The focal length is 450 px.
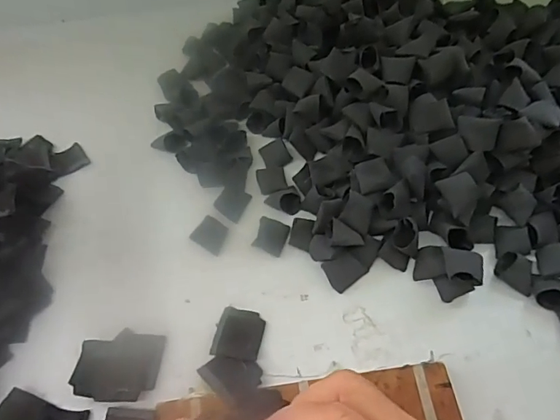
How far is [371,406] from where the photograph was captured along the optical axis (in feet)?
0.631

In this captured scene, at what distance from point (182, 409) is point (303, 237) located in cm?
21.9

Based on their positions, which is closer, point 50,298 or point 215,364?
point 215,364

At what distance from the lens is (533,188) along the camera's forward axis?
522mm

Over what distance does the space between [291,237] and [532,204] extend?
0.890ft

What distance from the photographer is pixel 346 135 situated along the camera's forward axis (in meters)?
0.553

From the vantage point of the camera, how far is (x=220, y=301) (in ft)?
1.613

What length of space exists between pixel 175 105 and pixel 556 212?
0.500 metres

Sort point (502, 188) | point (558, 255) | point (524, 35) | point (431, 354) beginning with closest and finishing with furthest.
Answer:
point (431, 354) → point (558, 255) → point (502, 188) → point (524, 35)

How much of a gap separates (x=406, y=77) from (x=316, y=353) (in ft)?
1.150

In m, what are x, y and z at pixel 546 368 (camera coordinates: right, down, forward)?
(0.257, 0.153, 0.438)

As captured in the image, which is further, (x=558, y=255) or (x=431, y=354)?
(x=558, y=255)

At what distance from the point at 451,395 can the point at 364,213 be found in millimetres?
195

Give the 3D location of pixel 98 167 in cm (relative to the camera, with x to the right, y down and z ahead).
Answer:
(-24.7, -5.8, 62.0)

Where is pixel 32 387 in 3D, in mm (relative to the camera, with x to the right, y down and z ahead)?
(-245, 175, 451)

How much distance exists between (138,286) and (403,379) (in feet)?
0.979

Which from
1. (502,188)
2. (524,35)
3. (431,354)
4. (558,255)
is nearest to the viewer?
(431,354)

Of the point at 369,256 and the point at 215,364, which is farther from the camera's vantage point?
the point at 369,256

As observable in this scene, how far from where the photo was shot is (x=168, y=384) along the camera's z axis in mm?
440

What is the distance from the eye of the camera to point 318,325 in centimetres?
47.3

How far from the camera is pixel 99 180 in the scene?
1.991 ft

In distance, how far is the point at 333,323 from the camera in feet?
1.554

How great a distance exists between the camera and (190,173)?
23.73 inches
